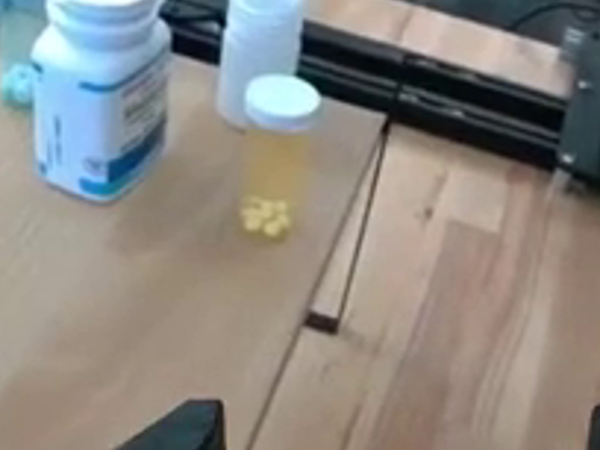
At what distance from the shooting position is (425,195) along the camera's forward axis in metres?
0.656

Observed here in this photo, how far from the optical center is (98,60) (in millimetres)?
349

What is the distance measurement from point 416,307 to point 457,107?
207mm

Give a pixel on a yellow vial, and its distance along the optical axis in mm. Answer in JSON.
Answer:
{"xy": [272, 160], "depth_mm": 363}

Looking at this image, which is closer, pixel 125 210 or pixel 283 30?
pixel 125 210

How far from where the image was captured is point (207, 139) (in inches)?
16.63

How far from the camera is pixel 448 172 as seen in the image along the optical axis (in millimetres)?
681

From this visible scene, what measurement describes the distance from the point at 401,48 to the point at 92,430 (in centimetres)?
52.3

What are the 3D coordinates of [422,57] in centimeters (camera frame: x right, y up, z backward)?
(9.6, 13.1, -75.5)

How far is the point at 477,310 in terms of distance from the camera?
0.578m

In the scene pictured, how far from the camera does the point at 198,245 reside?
371 mm

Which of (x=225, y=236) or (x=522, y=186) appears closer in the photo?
(x=225, y=236)

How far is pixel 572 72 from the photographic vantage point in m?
0.799

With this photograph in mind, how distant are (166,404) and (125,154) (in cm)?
11.0

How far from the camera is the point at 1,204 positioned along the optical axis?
375mm

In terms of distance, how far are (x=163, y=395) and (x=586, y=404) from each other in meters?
0.303

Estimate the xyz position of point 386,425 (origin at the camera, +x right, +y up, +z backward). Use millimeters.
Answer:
(47, -107, -503)
